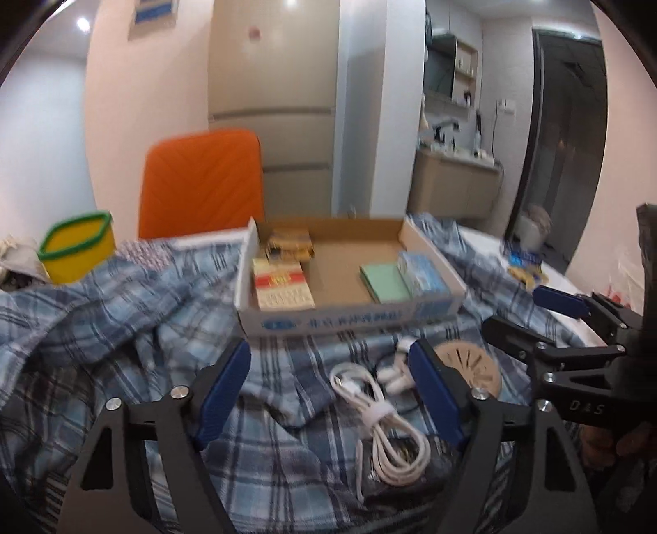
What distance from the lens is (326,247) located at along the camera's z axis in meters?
0.369

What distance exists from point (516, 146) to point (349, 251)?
1899 millimetres

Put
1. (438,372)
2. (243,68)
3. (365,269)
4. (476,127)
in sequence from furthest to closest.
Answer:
(476,127)
(243,68)
(365,269)
(438,372)

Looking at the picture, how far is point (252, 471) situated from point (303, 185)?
1.036 meters

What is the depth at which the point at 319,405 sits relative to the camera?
0.169m

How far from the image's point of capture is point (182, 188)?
20.97 inches

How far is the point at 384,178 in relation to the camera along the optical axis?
120.2 centimetres

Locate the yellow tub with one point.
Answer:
[79, 250]

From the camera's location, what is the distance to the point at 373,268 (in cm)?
31.7

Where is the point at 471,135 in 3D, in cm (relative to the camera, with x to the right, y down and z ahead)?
(120.2, -115.1, 161.6)

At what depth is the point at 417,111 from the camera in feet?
3.376

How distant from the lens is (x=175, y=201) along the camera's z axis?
1.776 feet

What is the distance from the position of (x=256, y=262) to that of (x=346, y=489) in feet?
0.820

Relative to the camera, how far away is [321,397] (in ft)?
0.569

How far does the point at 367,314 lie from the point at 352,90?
1454 millimetres

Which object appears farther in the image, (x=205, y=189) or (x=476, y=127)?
(x=476, y=127)

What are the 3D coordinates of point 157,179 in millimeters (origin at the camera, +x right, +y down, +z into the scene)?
(-438, -245, 512)

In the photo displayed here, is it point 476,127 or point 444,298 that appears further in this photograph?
point 476,127

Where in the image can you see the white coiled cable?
[382,419]
